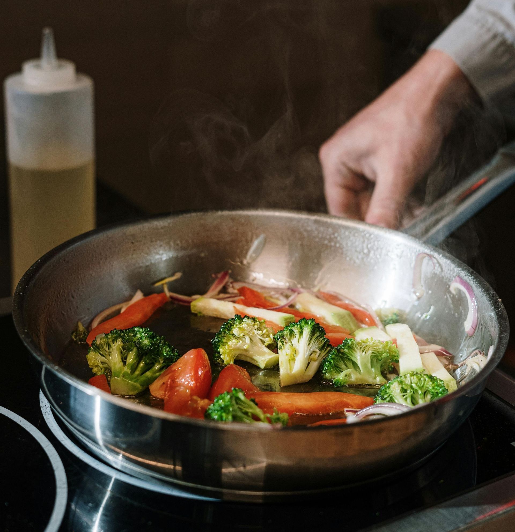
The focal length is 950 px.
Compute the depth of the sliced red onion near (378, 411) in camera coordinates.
465 millimeters
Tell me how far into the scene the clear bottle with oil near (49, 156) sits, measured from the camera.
698 millimeters
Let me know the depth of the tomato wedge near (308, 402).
488 millimeters
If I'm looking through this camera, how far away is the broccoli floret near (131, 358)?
495 millimeters
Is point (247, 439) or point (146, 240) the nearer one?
point (247, 439)
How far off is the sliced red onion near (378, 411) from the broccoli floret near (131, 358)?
131 millimeters
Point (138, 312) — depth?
576 millimeters
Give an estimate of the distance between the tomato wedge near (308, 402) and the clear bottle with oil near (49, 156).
314 millimeters
